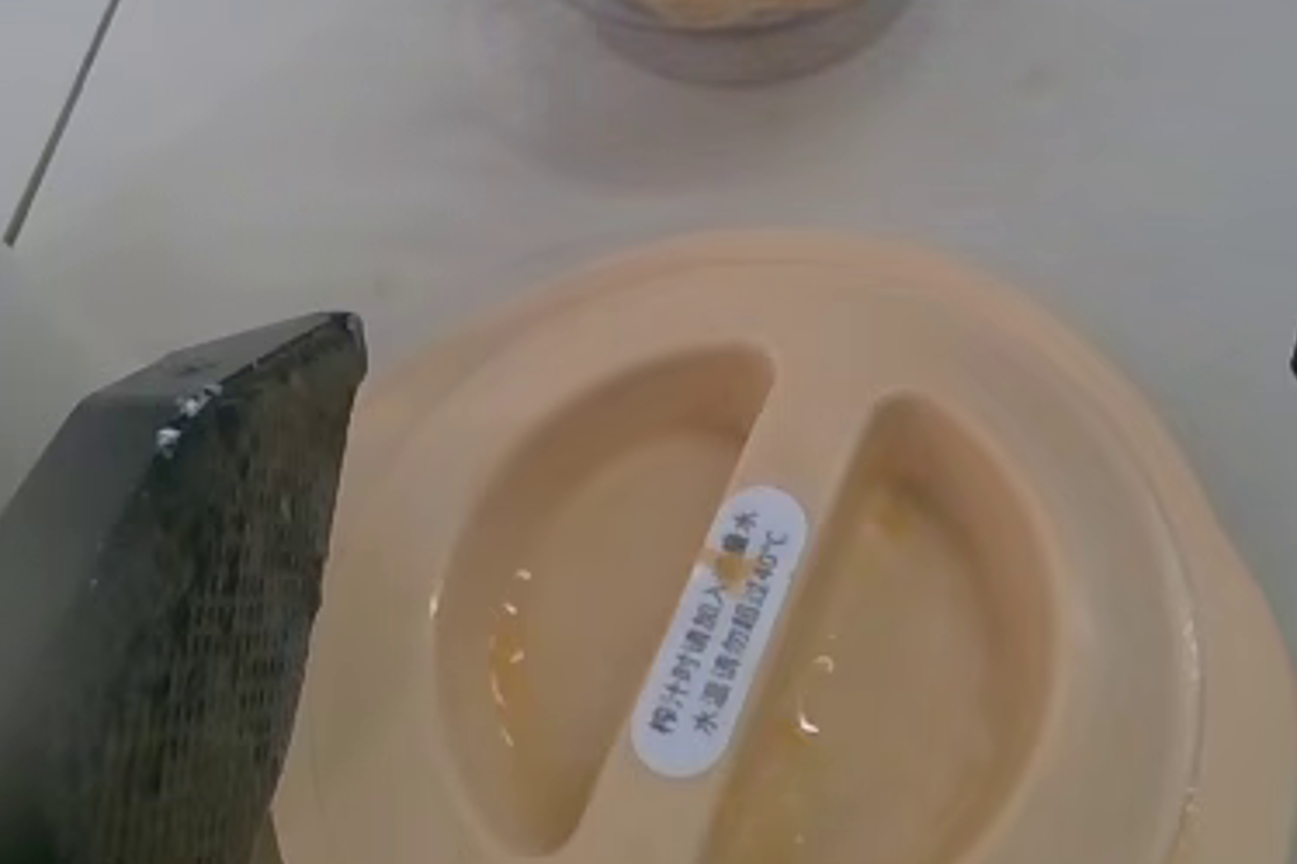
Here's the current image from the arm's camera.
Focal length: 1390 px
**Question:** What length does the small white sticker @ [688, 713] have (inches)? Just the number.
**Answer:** 1.5

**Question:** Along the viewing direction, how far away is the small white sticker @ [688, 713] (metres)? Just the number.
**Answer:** 0.162

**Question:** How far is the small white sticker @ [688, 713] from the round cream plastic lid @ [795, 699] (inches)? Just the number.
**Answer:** 0.7

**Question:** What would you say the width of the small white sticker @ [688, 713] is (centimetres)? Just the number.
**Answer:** 1.1

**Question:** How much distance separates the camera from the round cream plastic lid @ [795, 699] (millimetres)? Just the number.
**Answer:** 172

